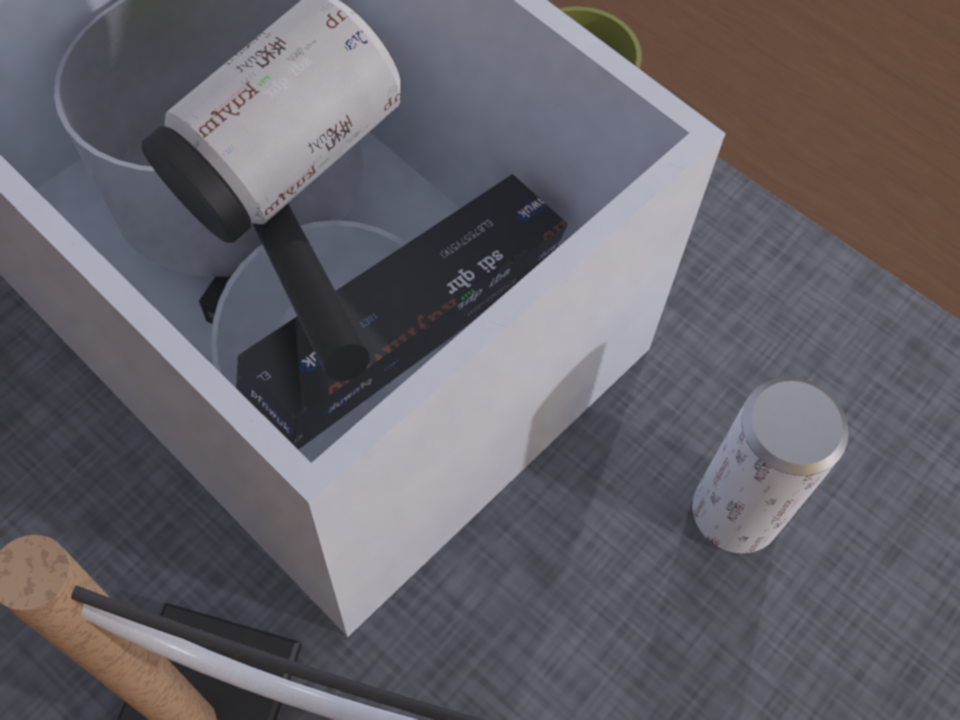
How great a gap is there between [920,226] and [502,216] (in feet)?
3.888

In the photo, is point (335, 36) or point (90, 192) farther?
point (90, 192)

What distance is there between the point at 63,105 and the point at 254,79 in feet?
0.584

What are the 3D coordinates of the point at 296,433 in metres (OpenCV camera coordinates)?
(-0.091, 0.036, 0.572)

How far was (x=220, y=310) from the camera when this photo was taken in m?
0.660

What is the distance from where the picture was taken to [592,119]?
1.954 feet

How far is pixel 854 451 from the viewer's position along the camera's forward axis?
71.3 cm

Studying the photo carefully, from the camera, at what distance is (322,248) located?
68.3cm

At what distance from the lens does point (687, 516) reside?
2.264 feet

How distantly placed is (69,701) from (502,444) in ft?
0.900

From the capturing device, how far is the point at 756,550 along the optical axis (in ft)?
2.215

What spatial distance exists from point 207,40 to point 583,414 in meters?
0.346

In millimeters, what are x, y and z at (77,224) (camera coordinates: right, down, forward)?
(-266, -90, 765)

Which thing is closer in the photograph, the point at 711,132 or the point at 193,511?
the point at 711,132

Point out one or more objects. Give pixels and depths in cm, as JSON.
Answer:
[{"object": "box", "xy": [404, 308], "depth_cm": 60.3}, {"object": "jar", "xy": [274, 117], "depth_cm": 55.1}]

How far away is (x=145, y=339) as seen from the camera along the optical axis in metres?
0.487

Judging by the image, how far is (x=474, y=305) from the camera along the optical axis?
63.7cm

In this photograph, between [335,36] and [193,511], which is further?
[193,511]
